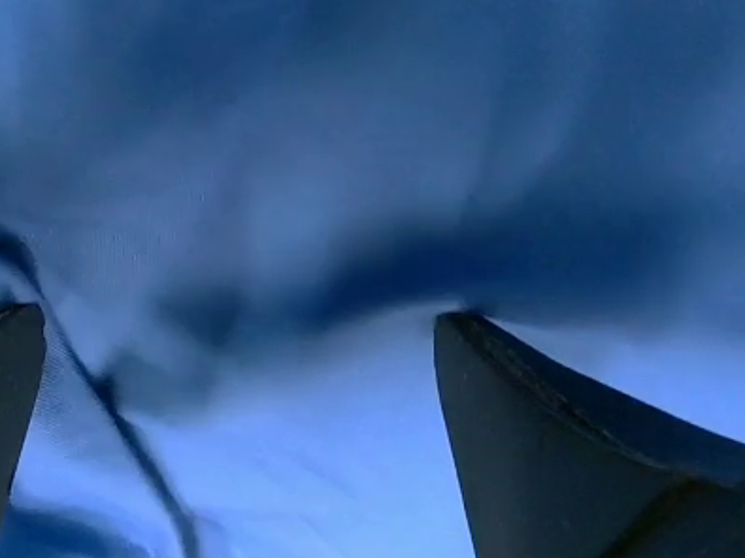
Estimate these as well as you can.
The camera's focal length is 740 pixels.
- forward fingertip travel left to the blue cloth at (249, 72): 3.0cm
